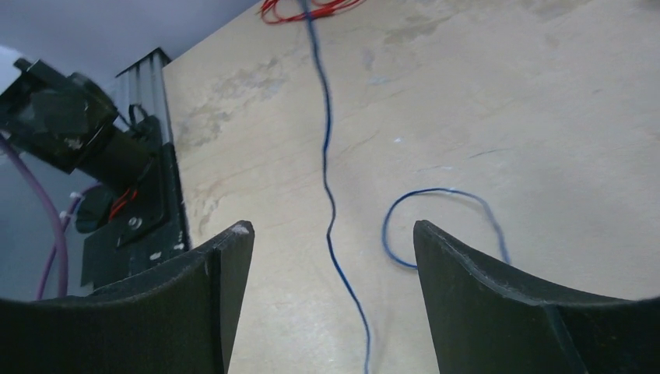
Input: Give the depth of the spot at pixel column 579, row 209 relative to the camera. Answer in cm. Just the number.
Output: 22.3
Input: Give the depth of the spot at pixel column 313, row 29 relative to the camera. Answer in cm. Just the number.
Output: 45.4
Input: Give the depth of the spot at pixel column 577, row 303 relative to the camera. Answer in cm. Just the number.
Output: 5.3
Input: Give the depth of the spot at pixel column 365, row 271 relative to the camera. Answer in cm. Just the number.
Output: 25.8
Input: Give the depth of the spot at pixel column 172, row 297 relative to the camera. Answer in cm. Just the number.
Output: 7.7
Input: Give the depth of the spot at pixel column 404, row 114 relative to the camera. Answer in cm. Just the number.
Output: 32.0
